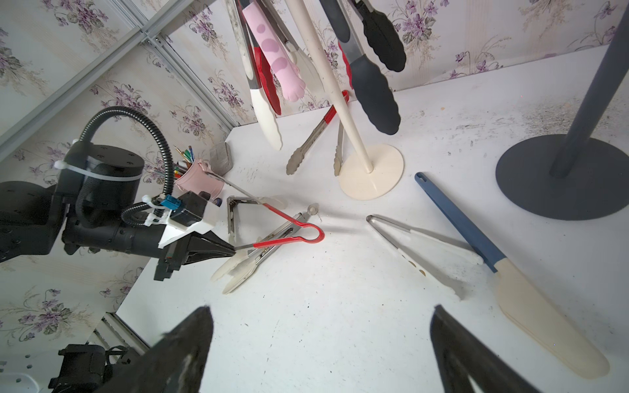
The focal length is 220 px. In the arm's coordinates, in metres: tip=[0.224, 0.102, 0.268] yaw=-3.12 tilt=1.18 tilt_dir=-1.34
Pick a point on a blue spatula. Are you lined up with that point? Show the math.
Blue spatula: at (466, 226)
Spot straight below the gripper: (410, 362)
Gap right in the picture ≈ 0.113 m
Gap up in the picture ≈ 0.142 m
Picture right, in the arm's axes = (cos(yaw), sin(yaw)) = (cos(-3.12), sin(-3.12)) = (-1.000, -0.022)
Picture up, in the arm's axes = (-sin(yaw), cos(yaw)) = (0.022, -1.000)
Move = gap right × picture right + gap up × picture up = 0.113 × (-1.000, -0.022) + 0.142 × (0.022, -1.000) = (-0.110, -0.144) m
New position = tip + move = (0.224, 0.102) + (-0.110, -0.144) = (0.114, -0.042) m
Length of the move = √((-0.110)² + (-0.144)²) = 0.181 m
Lined up (within 0.02 m)? 0.181 ≥ 0.02, so no
